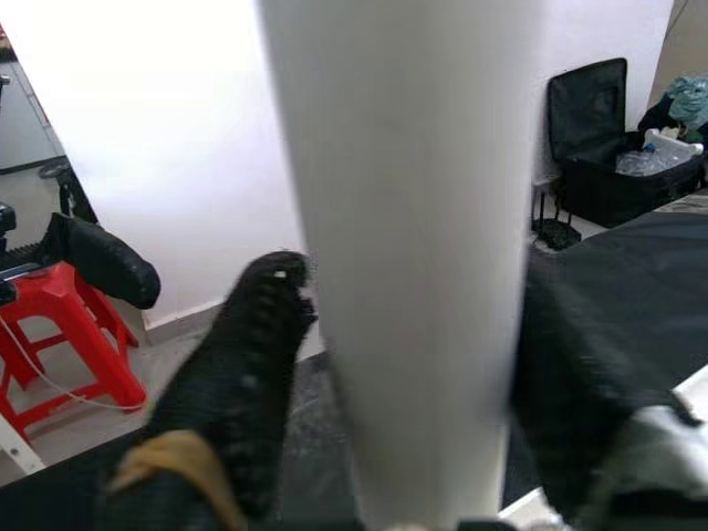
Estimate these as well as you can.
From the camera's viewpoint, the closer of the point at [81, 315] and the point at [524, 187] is the point at [524, 187].
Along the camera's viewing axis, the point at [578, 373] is 2.4 inches out.
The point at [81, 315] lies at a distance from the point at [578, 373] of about 44.8 inches.
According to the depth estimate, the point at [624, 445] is 2.4 inches from the camera.
